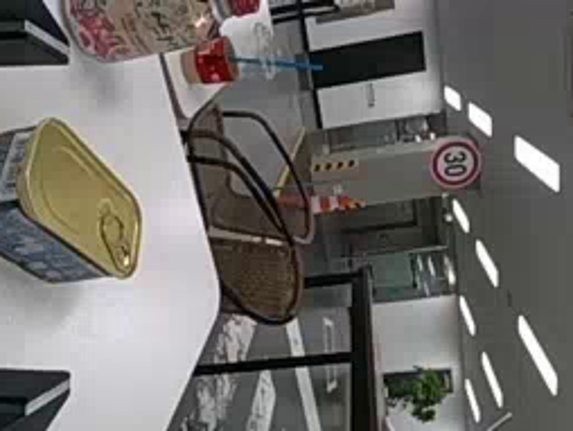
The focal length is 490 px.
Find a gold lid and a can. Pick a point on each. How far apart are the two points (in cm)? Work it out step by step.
Gold lid: pixel (75, 197), depth ≈ 24.7 cm
Can: pixel (32, 197), depth ≈ 21.5 cm
Offset across the image ≈ 0.5 cm
Depth offset = 24.7 − 21.5 = 3.2 cm
Distance = √(offset across the image² + depth offset²) = √(0.5² + 3.2²) = 3.2 cm
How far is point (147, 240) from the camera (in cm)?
42.2
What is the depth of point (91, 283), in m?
0.330
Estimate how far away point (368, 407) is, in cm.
99.7
